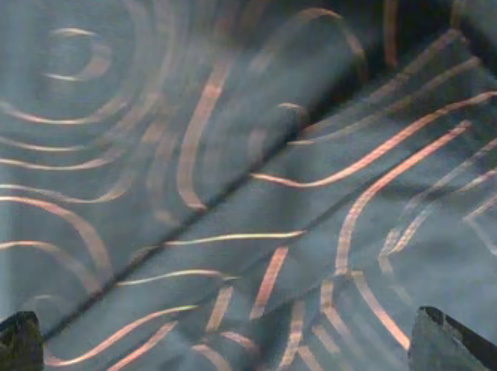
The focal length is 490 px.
Work out how far the gripper fingertips are from the patterned fabric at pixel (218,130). I need it in inches. Answer: 4.0 inches
